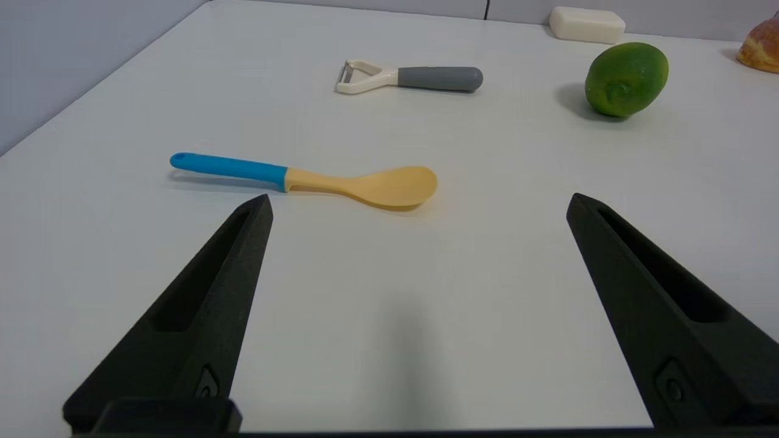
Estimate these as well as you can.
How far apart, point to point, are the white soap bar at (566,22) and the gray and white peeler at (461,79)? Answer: 250 mm
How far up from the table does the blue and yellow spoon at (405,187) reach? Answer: 19 mm
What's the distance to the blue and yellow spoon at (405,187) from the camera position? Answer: 271 mm
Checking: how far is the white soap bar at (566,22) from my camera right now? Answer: 520 mm
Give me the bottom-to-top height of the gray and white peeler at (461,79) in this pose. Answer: 21 mm
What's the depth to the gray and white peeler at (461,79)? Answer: 381 mm
